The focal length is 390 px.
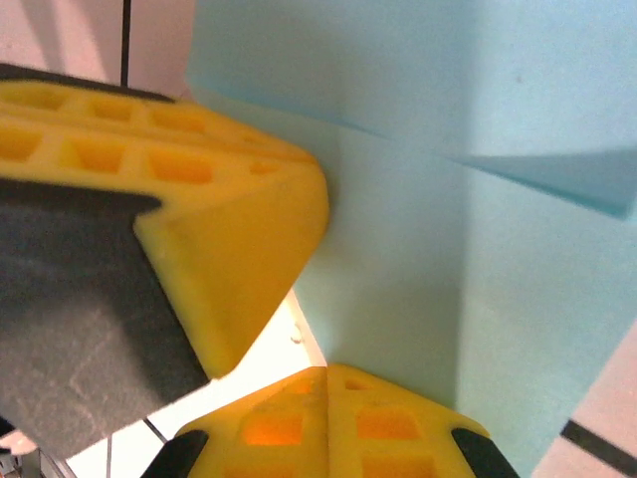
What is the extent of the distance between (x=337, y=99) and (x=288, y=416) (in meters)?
0.062

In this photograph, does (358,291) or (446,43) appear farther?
(358,291)

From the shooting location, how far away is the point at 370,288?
84 millimetres

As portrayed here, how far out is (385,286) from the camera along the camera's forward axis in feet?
0.267

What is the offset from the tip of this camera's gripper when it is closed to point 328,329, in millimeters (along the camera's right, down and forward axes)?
(0, -14, 0)

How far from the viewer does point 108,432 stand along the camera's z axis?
2.69 inches

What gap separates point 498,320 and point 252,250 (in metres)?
0.045

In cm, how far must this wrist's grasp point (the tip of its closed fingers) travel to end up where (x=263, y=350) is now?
2.3

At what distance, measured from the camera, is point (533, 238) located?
0.063m

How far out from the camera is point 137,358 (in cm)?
6.0

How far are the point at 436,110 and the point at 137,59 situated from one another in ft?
0.296

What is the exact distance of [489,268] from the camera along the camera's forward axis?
0.069m

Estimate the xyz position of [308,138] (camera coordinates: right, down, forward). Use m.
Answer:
(-0.002, -0.022, 0.085)

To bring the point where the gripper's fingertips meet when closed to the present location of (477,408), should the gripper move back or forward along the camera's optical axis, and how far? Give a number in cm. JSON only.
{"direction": "back", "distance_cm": 1.8}

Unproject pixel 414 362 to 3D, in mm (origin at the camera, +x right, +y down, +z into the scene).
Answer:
(20, 25, 81)

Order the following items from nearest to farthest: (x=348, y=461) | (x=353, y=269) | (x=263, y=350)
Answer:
(x=348, y=461) → (x=353, y=269) → (x=263, y=350)

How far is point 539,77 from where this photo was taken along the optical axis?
2.30 inches

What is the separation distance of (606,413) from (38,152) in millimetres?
96

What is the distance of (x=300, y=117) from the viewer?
8.5cm

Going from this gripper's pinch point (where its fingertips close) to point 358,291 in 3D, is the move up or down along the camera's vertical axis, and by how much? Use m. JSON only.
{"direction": "up", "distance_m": 0.024}

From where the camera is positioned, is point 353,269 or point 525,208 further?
point 353,269

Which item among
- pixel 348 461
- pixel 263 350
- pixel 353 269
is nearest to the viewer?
pixel 348 461

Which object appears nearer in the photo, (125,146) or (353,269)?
(125,146)

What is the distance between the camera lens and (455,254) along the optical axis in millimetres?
72

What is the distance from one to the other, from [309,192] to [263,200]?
14mm

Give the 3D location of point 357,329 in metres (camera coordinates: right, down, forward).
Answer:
(0.009, 0.019, 0.088)
